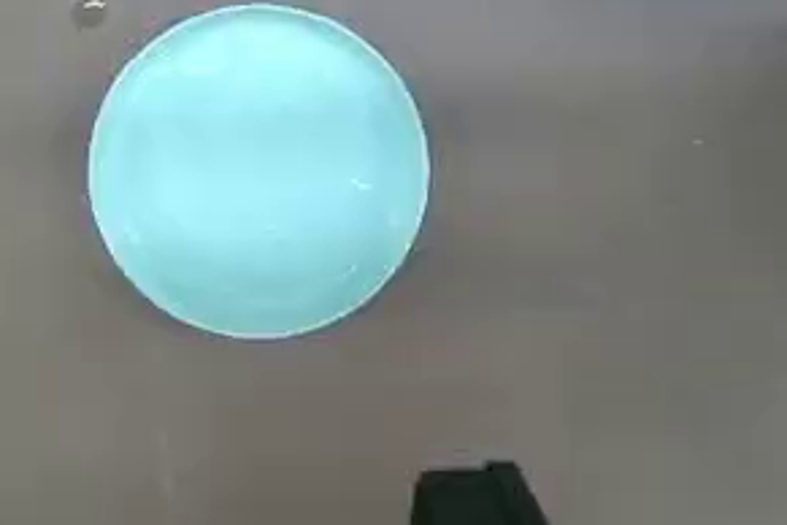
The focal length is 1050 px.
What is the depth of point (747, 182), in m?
0.584
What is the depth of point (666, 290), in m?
0.596
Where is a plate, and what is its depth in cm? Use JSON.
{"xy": [258, 161], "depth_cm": 58.2}
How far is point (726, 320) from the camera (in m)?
0.599
